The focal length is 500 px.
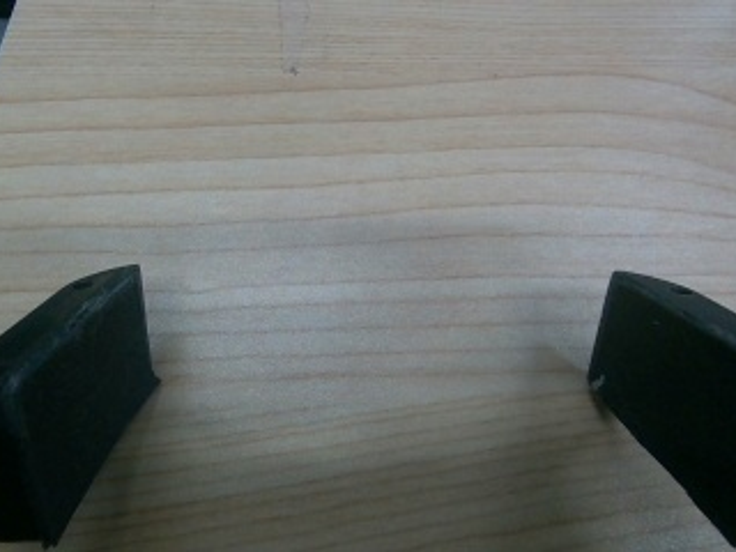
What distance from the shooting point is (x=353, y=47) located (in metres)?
0.144

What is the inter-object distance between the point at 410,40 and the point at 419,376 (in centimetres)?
9.8

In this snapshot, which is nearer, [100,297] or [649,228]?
[100,297]

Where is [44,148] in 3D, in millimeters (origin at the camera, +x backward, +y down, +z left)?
(-120, -33, 83)

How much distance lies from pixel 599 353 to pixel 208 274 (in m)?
0.082

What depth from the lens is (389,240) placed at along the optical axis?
11.9cm

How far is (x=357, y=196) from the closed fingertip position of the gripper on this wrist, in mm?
29

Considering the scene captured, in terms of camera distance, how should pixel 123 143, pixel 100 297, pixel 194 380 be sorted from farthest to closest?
1. pixel 123 143
2. pixel 194 380
3. pixel 100 297

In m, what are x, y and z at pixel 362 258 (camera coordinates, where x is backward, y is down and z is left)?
(-0.117, -0.004, 0.002)

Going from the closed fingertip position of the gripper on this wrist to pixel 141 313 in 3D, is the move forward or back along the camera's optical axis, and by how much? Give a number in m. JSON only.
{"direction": "back", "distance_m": 0.030}

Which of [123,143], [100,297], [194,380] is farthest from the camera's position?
[123,143]

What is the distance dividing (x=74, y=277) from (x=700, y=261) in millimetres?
146

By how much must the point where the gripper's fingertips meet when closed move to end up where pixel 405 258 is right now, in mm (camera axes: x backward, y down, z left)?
(-4, -12, -9)

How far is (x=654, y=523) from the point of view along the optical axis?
0.098 meters

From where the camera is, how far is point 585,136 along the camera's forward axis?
13.8 cm

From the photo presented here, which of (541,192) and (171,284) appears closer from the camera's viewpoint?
(171,284)

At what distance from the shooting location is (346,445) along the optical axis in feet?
0.323

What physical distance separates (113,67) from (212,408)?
100mm

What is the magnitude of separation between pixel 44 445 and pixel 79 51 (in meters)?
0.121

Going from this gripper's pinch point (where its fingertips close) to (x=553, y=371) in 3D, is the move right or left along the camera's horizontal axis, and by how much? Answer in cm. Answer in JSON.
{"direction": "right", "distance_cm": 4.0}

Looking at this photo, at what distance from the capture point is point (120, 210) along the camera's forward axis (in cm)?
11.6

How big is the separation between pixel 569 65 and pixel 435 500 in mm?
122

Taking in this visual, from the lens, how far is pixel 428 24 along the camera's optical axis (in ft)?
0.489

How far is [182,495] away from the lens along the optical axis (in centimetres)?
9.2

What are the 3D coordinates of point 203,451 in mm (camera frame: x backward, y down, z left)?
(-95, 35, 32)

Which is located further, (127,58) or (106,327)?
(127,58)

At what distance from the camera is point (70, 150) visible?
0.397 feet
